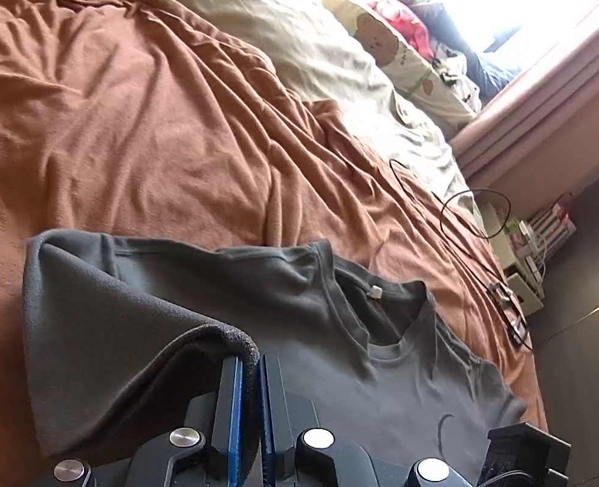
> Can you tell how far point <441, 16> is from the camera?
129.5 cm
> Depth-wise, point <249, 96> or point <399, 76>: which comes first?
point <249, 96>
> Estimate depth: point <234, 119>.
42.7 cm
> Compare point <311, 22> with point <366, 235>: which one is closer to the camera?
point <366, 235>
